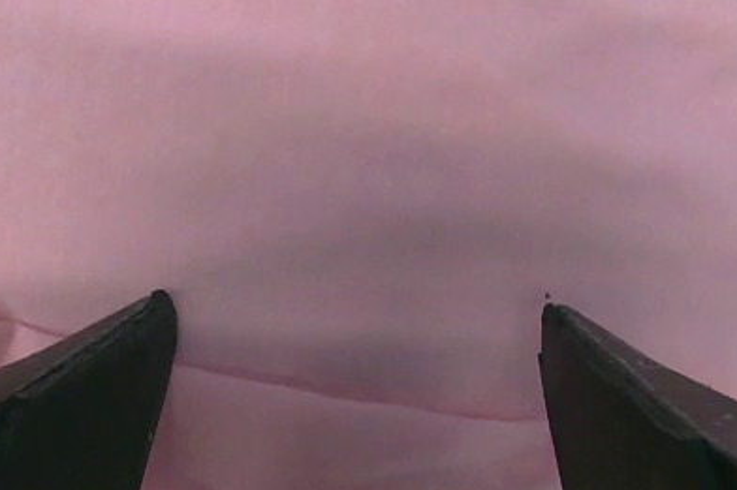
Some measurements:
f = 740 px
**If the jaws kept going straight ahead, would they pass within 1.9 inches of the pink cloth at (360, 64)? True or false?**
true

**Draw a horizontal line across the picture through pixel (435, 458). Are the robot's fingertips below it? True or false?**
false

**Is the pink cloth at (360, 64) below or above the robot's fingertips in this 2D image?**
above

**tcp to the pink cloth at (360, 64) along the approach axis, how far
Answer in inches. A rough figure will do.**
2 inches

